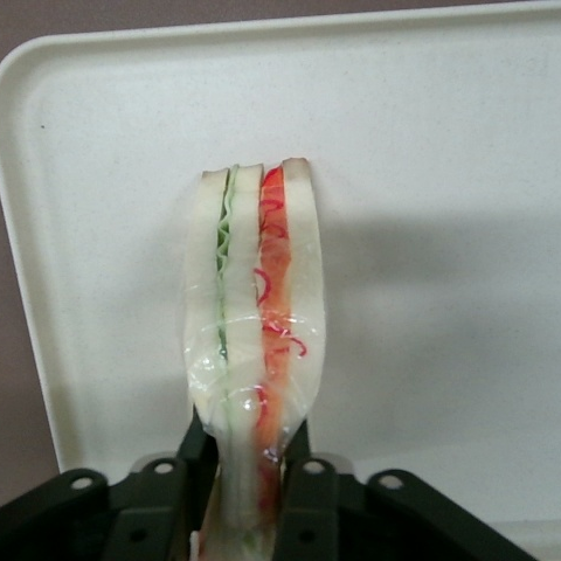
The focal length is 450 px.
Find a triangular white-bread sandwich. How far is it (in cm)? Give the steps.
Location: (251, 306)
Opposite edges: (184, 359), (324, 359)
Size in the image = 324 - 184 = 140 px
Physical size: about 4.4 cm
Depth = focal length * physical size / size in the image = 450 * 4.4 / 140 = 14.1 cm
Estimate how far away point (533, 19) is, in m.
0.18
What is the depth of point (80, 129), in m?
0.20
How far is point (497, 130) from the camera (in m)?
0.19
